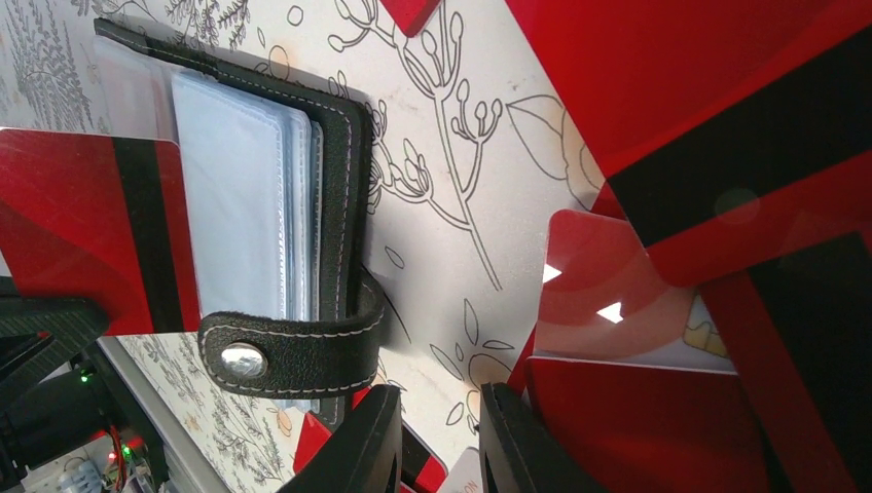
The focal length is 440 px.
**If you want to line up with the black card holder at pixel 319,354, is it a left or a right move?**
left

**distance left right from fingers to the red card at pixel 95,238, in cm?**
left by 11.8 centimetres

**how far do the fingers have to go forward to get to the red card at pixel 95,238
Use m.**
about 0.059 metres

